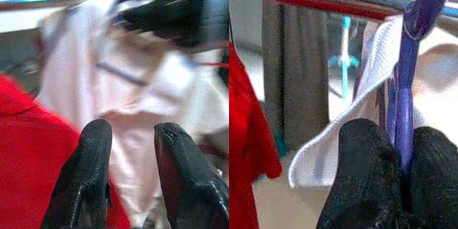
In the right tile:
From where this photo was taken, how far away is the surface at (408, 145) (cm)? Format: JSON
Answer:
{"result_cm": 8.4}
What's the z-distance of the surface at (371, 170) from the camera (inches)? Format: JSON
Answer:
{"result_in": 2.8}
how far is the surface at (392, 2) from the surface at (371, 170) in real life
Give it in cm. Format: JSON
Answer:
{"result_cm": 11.9}
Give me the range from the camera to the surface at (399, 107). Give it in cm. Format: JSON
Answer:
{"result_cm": 8.8}
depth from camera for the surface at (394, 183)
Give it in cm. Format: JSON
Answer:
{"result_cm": 7.1}
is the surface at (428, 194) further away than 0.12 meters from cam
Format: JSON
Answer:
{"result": false}
